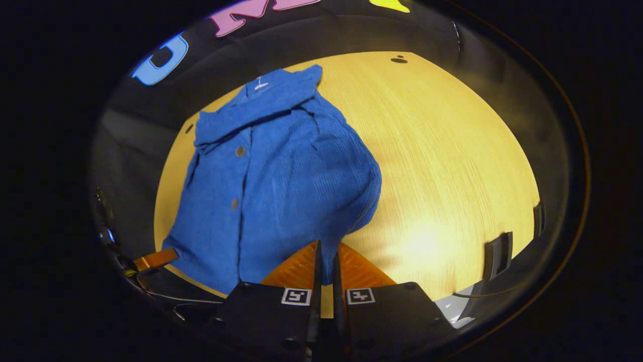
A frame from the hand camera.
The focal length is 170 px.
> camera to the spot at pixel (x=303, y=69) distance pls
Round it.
41 centimetres or so.
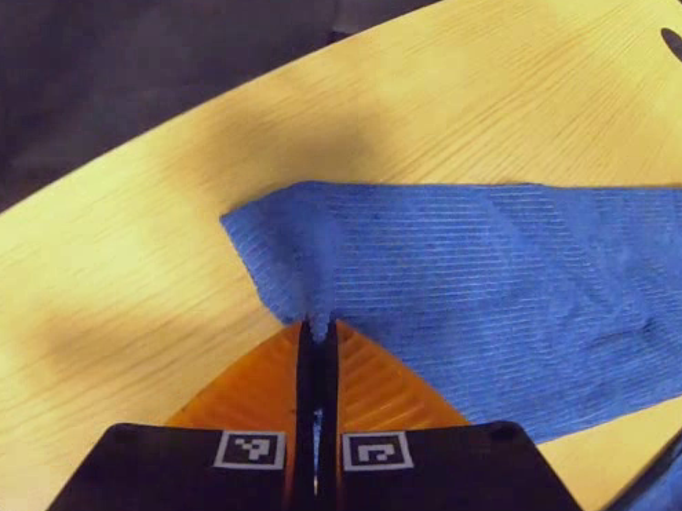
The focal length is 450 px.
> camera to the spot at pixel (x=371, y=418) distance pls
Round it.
10 centimetres or so.
